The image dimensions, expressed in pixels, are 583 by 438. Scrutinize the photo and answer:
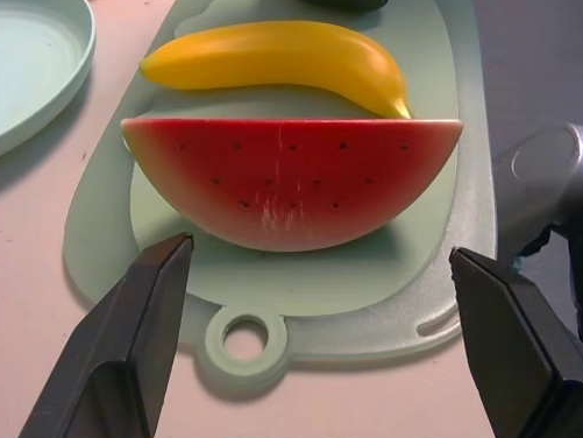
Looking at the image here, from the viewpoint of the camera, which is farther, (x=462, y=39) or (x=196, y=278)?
(x=462, y=39)

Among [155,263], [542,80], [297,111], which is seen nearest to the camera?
[155,263]

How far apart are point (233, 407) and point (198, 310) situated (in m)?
0.043

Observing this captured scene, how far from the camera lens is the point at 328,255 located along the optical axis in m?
0.208

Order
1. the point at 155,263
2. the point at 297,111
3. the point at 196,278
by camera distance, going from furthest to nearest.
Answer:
the point at 297,111
the point at 196,278
the point at 155,263

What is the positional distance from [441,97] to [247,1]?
16.6 centimetres

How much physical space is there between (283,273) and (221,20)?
8.32 inches

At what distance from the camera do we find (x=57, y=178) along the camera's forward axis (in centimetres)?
25.6

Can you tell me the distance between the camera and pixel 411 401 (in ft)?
0.572

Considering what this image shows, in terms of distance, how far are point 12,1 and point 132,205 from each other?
227 millimetres

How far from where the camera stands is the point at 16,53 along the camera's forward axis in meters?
0.316

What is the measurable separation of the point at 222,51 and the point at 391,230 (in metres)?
0.143

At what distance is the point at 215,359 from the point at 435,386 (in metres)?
0.086

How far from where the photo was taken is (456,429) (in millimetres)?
167

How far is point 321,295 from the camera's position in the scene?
198 mm

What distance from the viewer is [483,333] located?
106mm

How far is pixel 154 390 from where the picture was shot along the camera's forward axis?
91 millimetres

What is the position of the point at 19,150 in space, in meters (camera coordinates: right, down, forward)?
(-0.162, -0.040, 0.271)

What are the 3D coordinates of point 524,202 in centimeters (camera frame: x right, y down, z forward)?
(22.5, -1.6, 44.7)

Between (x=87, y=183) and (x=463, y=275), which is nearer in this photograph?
(x=463, y=275)

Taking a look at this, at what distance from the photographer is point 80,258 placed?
0.732 ft

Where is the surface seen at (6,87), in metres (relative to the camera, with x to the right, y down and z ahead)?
(-0.184, -0.085, 0.295)
